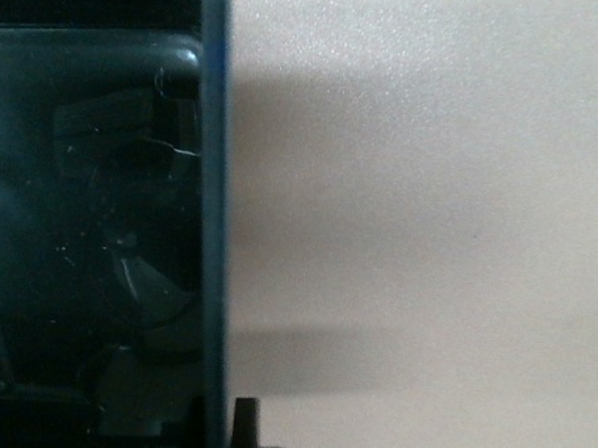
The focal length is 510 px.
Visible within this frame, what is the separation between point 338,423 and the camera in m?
0.20

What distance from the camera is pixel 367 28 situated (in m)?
0.17

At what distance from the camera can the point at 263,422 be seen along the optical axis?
8.01 inches

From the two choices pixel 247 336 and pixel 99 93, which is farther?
pixel 247 336

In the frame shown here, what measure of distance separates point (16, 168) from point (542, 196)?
186 mm

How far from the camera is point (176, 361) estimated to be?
19.8 centimetres

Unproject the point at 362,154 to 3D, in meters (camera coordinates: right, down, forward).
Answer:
(0.021, -0.023, 0.175)

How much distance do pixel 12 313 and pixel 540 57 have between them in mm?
210

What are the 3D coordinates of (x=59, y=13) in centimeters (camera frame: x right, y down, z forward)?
(-7.8, -6.9, 16.2)

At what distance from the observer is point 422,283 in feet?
0.62

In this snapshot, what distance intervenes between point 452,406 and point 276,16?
159 millimetres

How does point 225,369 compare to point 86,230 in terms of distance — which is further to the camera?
point 86,230

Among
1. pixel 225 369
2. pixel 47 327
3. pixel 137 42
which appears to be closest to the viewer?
pixel 225 369

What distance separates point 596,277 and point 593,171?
4.0 centimetres

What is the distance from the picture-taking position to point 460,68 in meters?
0.17

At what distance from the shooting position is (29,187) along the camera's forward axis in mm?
178

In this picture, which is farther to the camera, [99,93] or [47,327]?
[47,327]

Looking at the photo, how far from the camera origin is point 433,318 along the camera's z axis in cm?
19.3

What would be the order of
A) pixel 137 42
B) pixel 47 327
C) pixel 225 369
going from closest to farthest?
pixel 225 369, pixel 137 42, pixel 47 327

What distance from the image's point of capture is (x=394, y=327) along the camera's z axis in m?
0.19

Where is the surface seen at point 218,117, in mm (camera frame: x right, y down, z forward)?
(-18, -23, 112)

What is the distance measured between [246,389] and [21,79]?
0.461ft

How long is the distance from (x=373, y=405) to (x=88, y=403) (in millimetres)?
116
